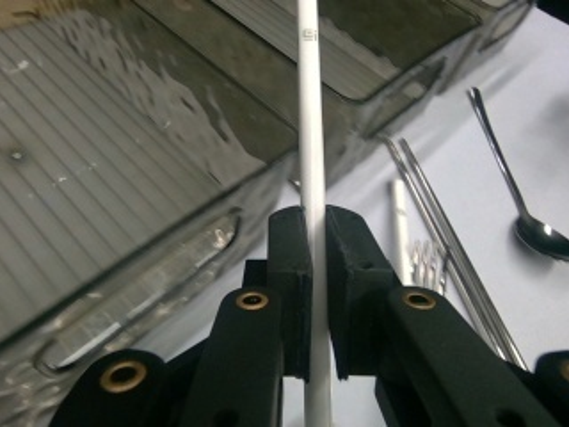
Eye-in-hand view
Is point 550,255 less than 40cm from the camera?

yes

What distance is point 155,68 from the camera at? Use a full sentence.

The distance between the lens and point 155,68 is 20.8cm.

For this image, determine the depth of point 331,178. Use a full sentence.

The distance from the camera to point 331,178 is 23.2cm.

What is the direct line distance between point 150,24 and point 550,255? Use a full sentence.

Point 150,24 and point 550,255 are 26.3cm apart.

Give an estimate of the distance between point 189,169 and point 331,178. Use a full sentence.

As the crow flies, point 189,169 to point 331,178 is 8.5cm.

Tell me the distance from the camera to point 368,299. Use a full sentence.

From where the picture was taken, point 368,299 is about 7.8cm away.

How far is point 368,299 located from point 155,68? Use a full sentence.

Taking depth into account, point 368,299 and point 155,68 are 18.4cm apart.

Between point 324,354 and point 189,169, which is at greater depth? Use a full sentence.

Of point 324,354 and point 189,169, the one sitting further away is point 189,169.

